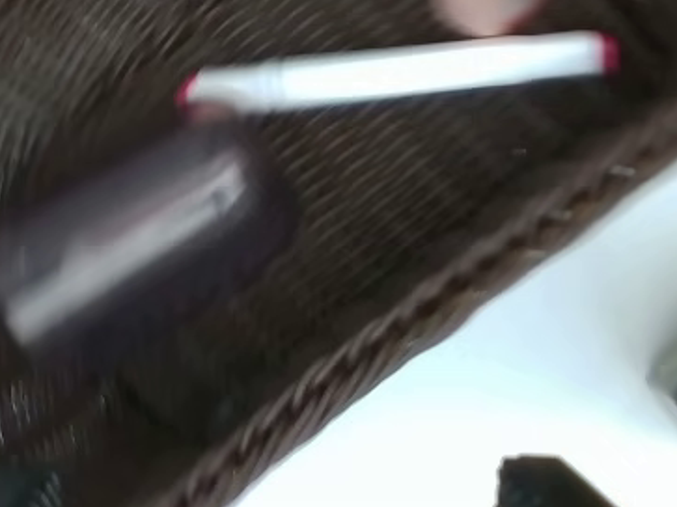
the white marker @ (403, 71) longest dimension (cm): 15.5
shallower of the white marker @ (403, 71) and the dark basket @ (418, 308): dark basket
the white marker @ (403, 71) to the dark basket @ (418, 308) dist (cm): 10.7
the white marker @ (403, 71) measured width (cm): 1.7
